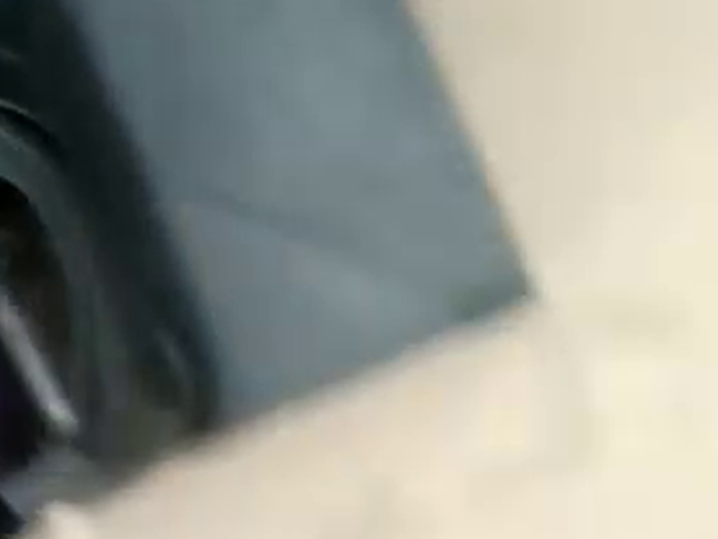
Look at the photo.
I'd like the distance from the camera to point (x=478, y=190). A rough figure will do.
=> 32cm
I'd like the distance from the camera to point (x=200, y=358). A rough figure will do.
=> 33cm
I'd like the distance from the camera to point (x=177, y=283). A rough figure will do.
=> 33cm
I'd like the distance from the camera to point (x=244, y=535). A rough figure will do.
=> 39cm
